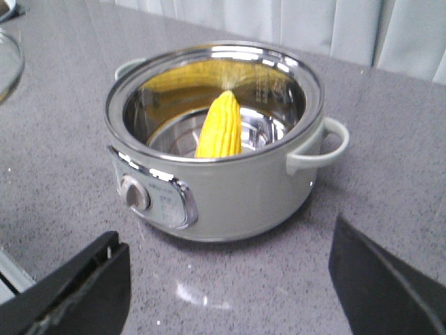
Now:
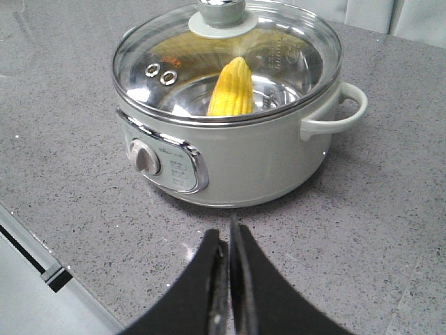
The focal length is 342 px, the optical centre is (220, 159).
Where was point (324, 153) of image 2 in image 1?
[311, 184]
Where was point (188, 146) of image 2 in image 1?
[177, 182]
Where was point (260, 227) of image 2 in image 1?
[250, 260]
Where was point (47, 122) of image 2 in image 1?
[39, 155]
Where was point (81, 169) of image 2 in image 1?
[73, 203]
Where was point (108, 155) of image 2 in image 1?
[100, 188]
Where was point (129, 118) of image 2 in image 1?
[120, 154]
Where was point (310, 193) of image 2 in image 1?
[299, 224]
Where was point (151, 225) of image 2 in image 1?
[142, 259]
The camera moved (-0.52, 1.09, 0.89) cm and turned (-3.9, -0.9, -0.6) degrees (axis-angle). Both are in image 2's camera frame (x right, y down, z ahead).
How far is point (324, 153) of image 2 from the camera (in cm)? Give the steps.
In image 1: (311, 184)
Lens distortion: small
Corrected for the turn = (311, 184) rotated by (3.9, 0.9, 0.6) degrees = (316, 162)
Disparity in y = 162 − 153 = 9 px, too small to triangulate
Estimated depth ≈ 37.3 cm
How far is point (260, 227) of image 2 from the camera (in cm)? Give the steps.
In image 1: (250, 260)
Lens distortion: small
Corrected for the turn = (250, 260) rotated by (3.9, 0.9, 0.6) degrees = (254, 236)
Disparity in y = 236 − 227 = 9 px, too small to triangulate
Estimated depth ≈ 37.2 cm
